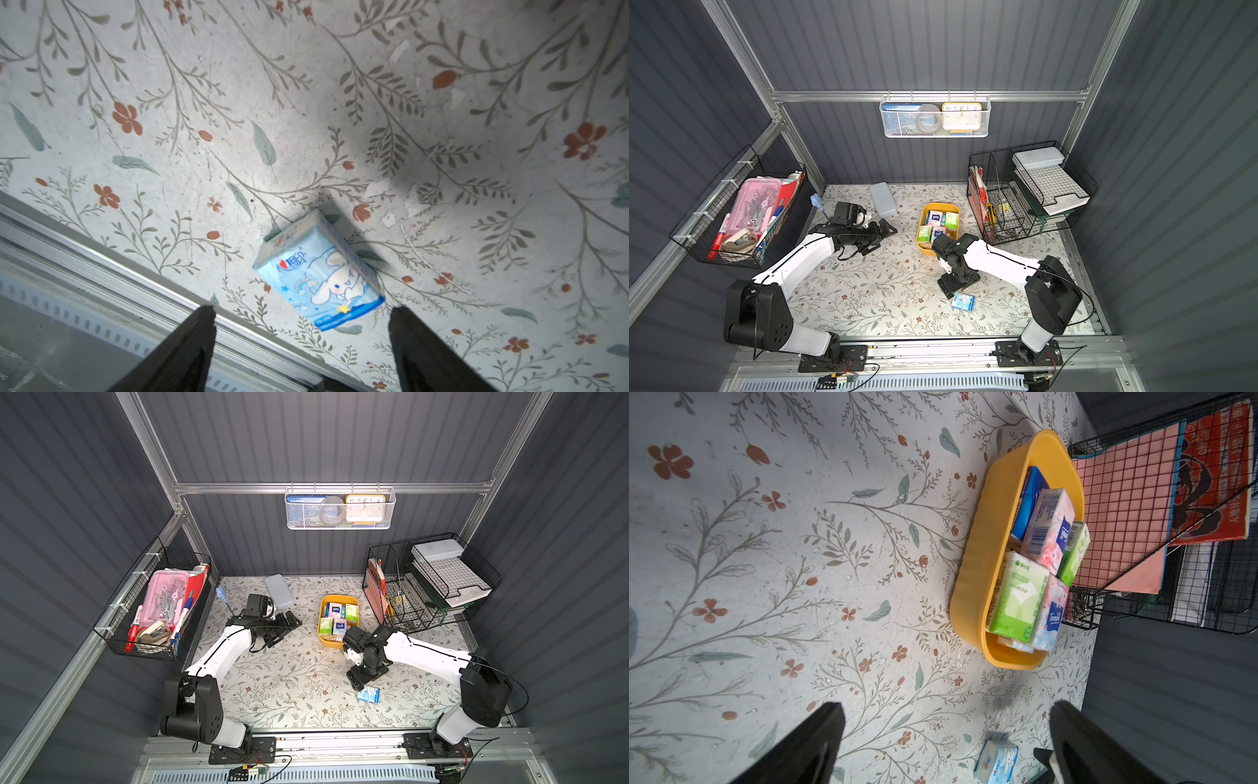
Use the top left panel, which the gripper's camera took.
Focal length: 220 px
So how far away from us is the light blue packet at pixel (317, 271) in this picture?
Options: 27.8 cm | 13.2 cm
13.2 cm

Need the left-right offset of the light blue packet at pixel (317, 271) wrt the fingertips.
0.7 cm to the right

